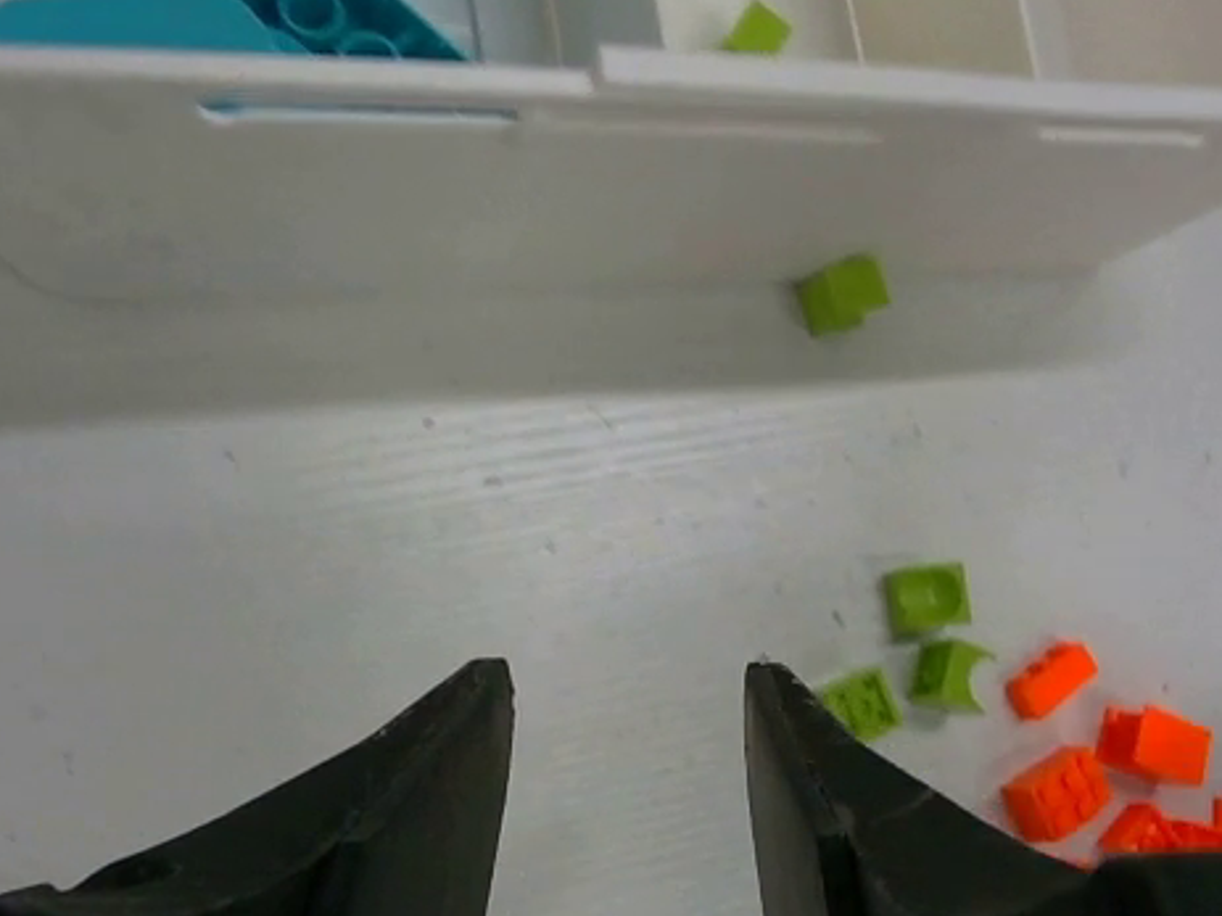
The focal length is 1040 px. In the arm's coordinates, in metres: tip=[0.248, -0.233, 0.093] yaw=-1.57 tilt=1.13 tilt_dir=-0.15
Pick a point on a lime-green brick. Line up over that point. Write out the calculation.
Lime-green brick: pixel (756, 25)
Spot straight below the gripper: (535, 726)
Gap right in the image ≈ 0.046 m
Gap up in the image ≈ 0.175 m
Image right, in the arm's axes = (cos(yaw), sin(yaw)) = (cos(-1.57), sin(-1.57)) = (0.001, -1.000)
Image up, in the arm's axes = (-sin(yaw), cos(yaw)) = (1.000, 0.001)
Move = gap right × image right + gap up × image up = 0.046 × (0.001, -1.000) + 0.175 × (1.000, 0.001) = (0.175, -0.046) m
New position = tip + move = (0.248, -0.233) + (0.175, -0.046) = (0.423, -0.279) m
Length of the move = √(0.175² + (-0.046)²) = 0.181 m
Already lined up (within 0.02 m)? 0.181 ≥ 0.02, so no
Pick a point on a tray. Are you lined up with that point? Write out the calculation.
Tray: pixel (626, 175)
Spot straight below the gripper: (535, 726)
Gap right in the image ≈ 0.003 m
Gap up in the image ≈ 0.098 m
Image right, in the arm's axes = (cos(yaw), sin(yaw)) = (cos(-1.57), sin(-1.57)) = (0.001, -1.000)
Image up, in the arm's axes = (-sin(yaw), cos(yaw)) = (1.000, 0.001)
Move = gap right × image right + gap up × image up = 0.003 × (0.001, -1.000) + 0.098 × (1.000, 0.001) = (0.098, -0.003) m
New position = tip + move = (0.248, -0.233) + (0.098, -0.003) = (0.346, -0.236) m
Length of the move = √(0.098² + (-0.003)²) = 0.098 m
Lined up (within 0.02 m)? 0.098 ≥ 0.02, so no
